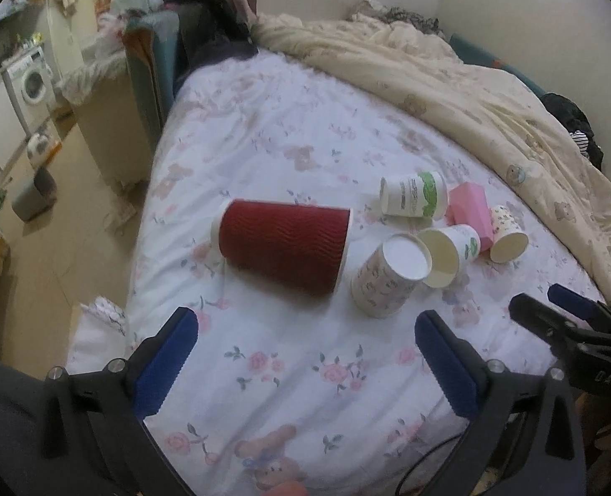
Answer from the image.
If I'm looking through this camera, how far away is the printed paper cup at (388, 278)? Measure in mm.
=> 223 millimetres
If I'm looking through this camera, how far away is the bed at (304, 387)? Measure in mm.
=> 203 millimetres
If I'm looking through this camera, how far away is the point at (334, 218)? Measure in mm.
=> 224 millimetres
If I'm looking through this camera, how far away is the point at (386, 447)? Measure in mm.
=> 170 millimetres
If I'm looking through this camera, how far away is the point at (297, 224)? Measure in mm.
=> 224 millimetres
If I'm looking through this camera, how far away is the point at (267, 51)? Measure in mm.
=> 709 millimetres
